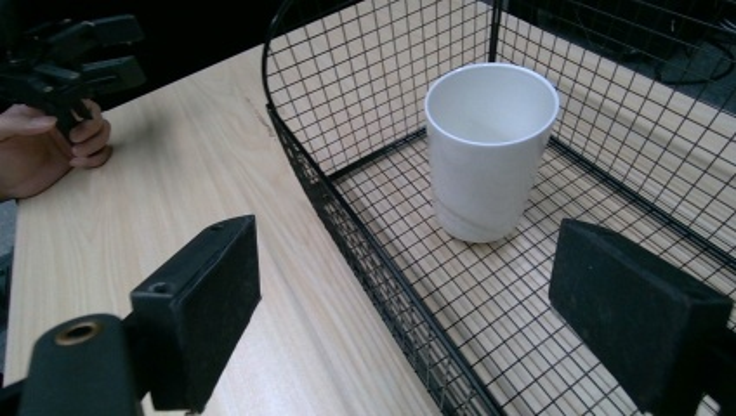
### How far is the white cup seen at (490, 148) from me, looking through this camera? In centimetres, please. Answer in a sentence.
The distance between the camera and the white cup seen at (490, 148) comes out to 19.0 cm.

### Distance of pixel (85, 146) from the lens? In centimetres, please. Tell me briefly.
The range from the camera to pixel (85, 146) is 38.7 cm.

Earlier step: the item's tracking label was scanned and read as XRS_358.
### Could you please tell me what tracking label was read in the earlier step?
XRS_358

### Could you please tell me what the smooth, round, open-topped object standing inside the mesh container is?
A cup

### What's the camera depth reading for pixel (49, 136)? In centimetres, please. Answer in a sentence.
In this image, the depth of pixel (49, 136) is roughly 38.4 cm.

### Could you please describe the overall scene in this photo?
A light wooden surface holds a container made of thin metal mesh, with a smooth, open-topped item standing inside it. Two dark gripper jaws reach in from the lower part of the view. At the left edge, a person's hand is holding a dark device.

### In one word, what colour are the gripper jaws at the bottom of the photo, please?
Black

